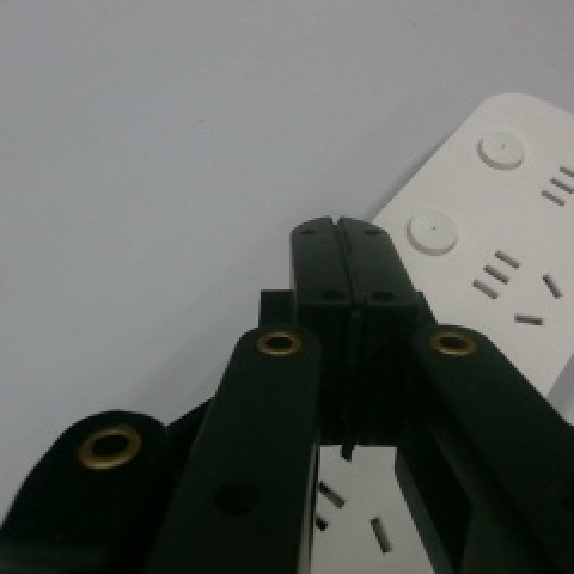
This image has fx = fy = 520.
Prompt: Does the round button at x=431, y=226 stretch wider than 0.03 m?
Response: no

